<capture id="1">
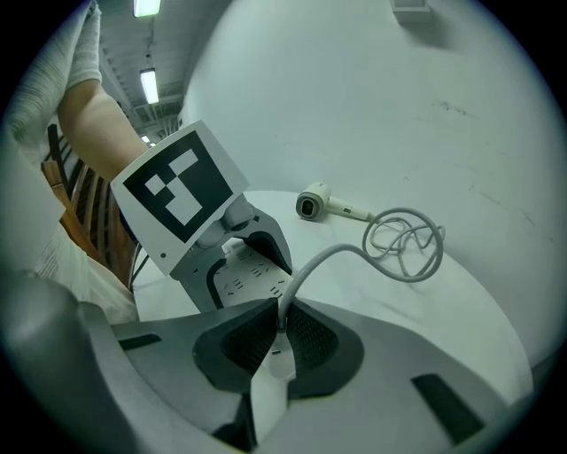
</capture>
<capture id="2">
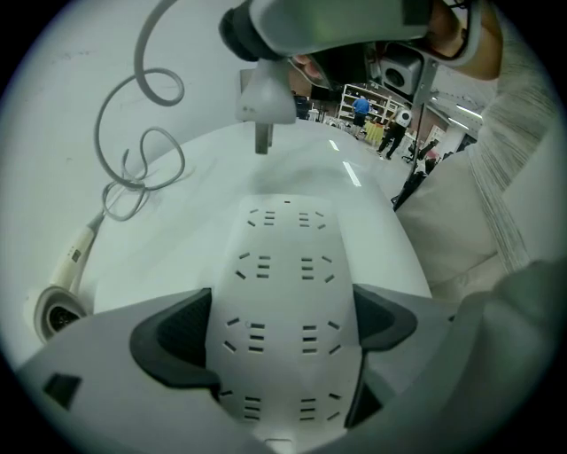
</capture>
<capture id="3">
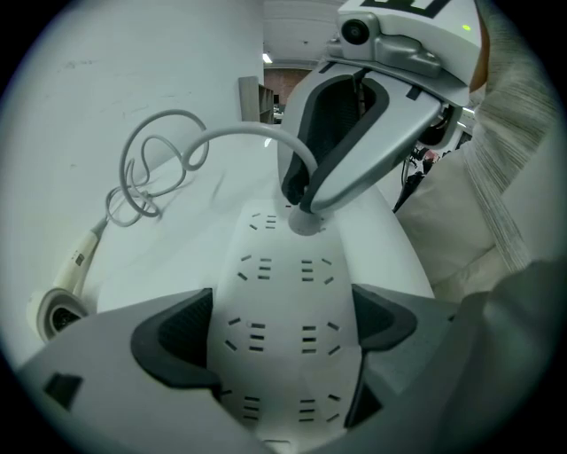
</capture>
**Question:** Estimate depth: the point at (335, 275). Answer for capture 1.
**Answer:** 197 mm

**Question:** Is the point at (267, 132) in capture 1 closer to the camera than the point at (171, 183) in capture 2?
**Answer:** no

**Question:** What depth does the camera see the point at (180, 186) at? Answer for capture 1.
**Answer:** 63 mm

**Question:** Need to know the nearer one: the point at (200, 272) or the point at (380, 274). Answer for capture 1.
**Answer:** the point at (200, 272)

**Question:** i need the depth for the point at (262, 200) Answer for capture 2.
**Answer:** 123 mm

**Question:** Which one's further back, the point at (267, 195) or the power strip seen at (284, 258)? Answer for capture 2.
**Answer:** the point at (267, 195)

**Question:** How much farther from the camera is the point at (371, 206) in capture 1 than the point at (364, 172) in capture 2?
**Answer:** 105 mm

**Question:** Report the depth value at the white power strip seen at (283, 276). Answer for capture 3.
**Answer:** 83 mm

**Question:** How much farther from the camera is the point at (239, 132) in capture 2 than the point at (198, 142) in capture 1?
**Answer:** 270 mm

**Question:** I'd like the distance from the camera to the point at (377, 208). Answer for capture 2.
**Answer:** 168 mm

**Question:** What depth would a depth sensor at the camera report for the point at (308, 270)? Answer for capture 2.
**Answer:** 85 mm

